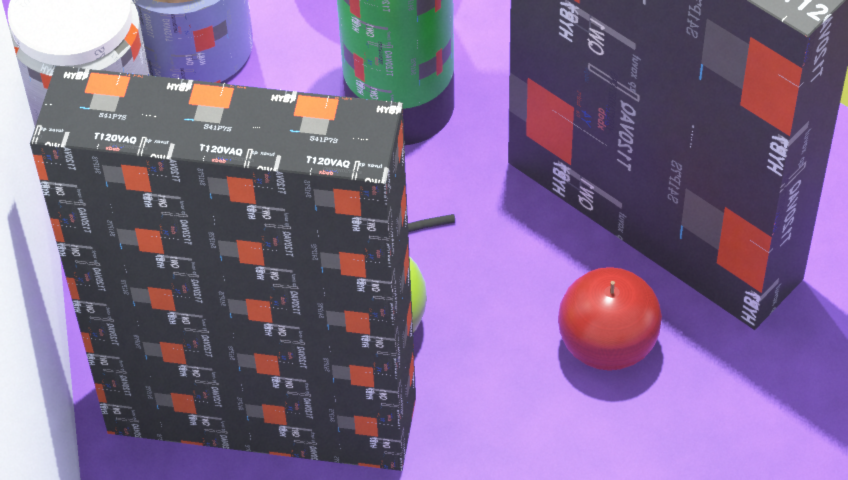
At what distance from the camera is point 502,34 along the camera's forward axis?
1567 mm

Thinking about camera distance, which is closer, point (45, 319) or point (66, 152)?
point (66, 152)

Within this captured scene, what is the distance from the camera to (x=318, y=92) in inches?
60.62

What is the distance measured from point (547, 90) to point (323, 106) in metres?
0.28

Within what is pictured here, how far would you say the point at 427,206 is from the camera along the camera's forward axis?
1480 millimetres

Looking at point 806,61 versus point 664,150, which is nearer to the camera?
point 806,61

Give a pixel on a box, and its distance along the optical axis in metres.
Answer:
(235, 261), 1.202 metres

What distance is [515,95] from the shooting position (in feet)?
4.71

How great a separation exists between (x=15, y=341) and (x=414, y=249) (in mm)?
401

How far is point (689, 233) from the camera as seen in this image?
1.40 meters

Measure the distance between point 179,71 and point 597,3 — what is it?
0.35m

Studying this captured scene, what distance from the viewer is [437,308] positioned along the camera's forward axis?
56.35 inches

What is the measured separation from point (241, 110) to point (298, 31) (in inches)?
16.90

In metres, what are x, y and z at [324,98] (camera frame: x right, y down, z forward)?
(-0.052, -0.074, 1.155)

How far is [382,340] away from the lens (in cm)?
124.3

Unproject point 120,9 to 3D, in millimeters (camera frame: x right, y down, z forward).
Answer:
(-197, -150, 1434)

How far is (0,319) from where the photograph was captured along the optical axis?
1.06 meters
